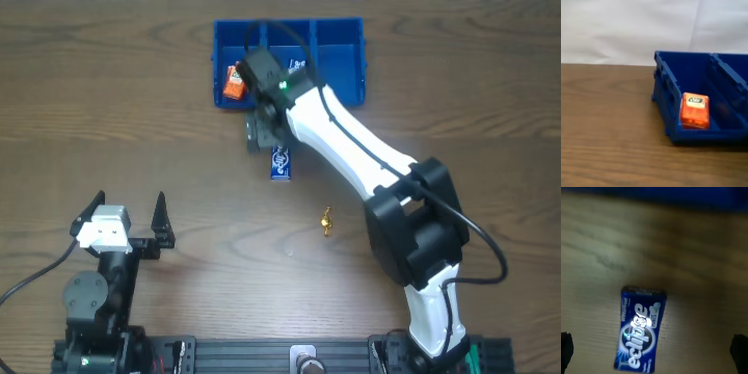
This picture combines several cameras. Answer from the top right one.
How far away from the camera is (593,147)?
370 millimetres

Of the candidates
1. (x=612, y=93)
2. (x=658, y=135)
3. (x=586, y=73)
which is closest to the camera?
(x=658, y=135)

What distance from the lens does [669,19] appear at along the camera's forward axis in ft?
1.94

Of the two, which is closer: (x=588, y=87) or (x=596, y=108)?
(x=596, y=108)

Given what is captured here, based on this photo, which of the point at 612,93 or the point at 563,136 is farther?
the point at 612,93

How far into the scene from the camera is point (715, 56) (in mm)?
490

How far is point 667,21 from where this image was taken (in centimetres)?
59.3

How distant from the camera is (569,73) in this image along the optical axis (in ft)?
1.82

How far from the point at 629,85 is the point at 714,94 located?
0.529ft

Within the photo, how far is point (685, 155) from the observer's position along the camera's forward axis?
15.28 inches

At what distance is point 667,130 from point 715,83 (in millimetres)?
118

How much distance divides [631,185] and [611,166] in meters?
0.04

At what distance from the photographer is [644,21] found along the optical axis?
0.58 meters

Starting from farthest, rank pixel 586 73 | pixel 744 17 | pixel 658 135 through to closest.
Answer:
1. pixel 744 17
2. pixel 586 73
3. pixel 658 135

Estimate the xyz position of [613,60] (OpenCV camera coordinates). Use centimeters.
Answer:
(-9.1, -7.3, 61.5)

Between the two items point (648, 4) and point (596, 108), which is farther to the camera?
point (648, 4)

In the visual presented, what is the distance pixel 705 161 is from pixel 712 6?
34.0 centimetres

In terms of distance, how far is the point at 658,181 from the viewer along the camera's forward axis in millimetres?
336

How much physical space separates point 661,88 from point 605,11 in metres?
0.22

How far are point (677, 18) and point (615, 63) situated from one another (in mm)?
158

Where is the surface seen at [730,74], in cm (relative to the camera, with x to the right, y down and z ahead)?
(10.6, -2.6, 43.3)

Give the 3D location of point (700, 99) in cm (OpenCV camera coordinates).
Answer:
(6.4, 0.9, 42.4)

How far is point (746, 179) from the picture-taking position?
0.37 meters
